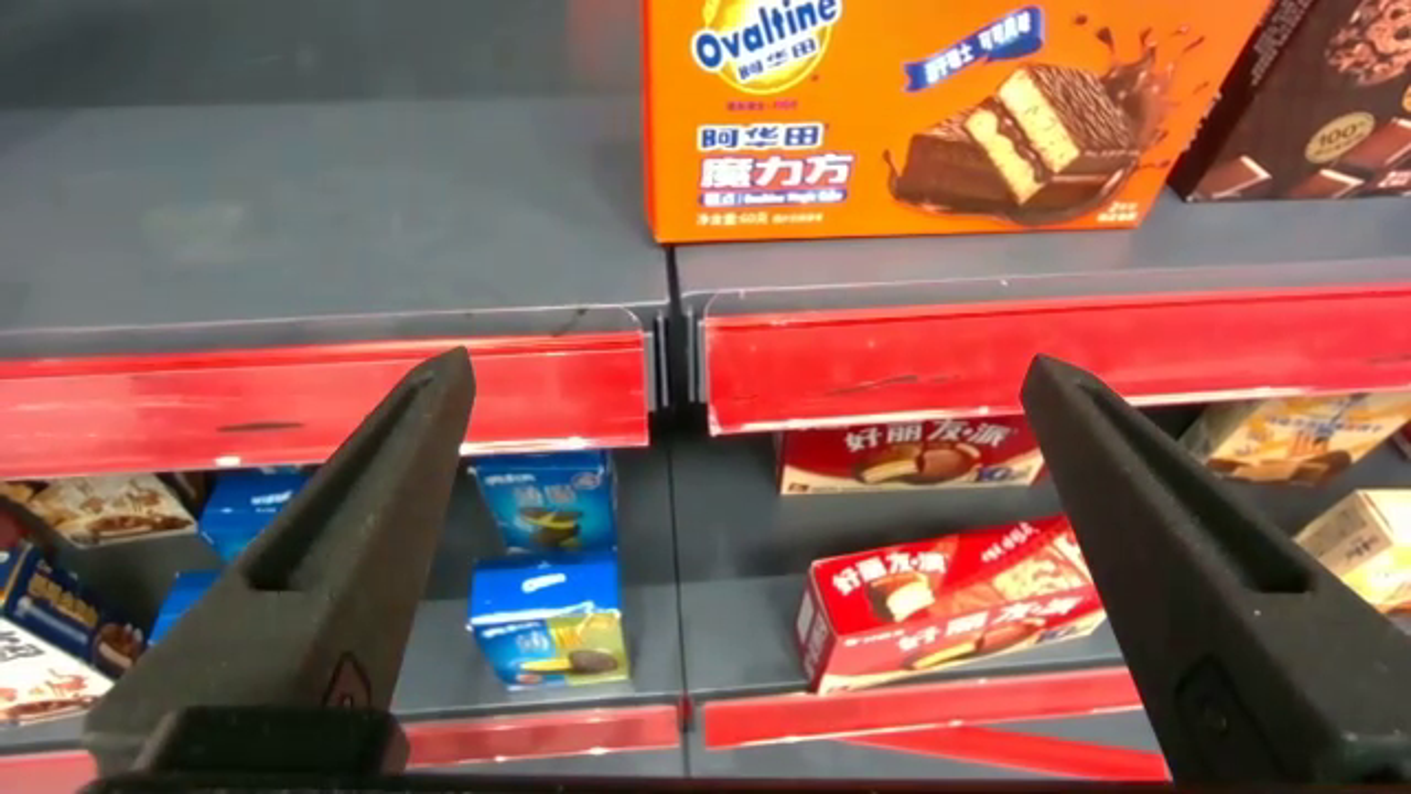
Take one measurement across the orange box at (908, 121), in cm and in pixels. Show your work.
Actual size ≈ 17.2 cm
Opposite edges: (647, 121), (1200, 121)
Size in pixels = 1200 - 647 = 553 px
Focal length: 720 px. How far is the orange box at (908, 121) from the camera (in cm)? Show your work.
Depth = focal length · actual size / size in pixels = 720 · 17.2 / 553 = 22.4 cm
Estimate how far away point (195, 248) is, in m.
0.25
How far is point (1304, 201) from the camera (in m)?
0.26
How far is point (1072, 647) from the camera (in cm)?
49.6
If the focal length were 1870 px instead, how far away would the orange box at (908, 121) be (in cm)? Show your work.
Depth = focal length · actual size / size in pixels = 1870 · 17.2 / 553 = 58.2 cm
